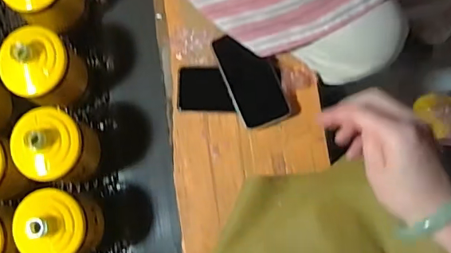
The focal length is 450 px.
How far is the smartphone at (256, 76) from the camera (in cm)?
68.4
